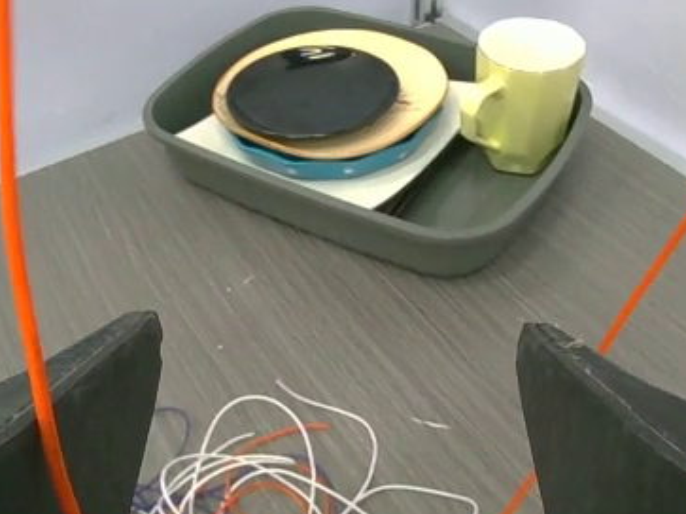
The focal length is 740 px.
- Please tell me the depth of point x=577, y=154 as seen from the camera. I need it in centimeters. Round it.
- About 66cm from the camera.
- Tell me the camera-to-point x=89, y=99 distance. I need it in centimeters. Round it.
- I'd estimate 75cm.
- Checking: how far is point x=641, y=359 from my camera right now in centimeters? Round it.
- Maybe 50cm.
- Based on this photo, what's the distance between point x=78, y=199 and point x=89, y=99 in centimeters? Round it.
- The distance is about 15cm.
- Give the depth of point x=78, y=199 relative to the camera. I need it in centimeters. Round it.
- That's 65cm.
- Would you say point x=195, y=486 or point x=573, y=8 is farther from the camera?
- It's point x=573, y=8.
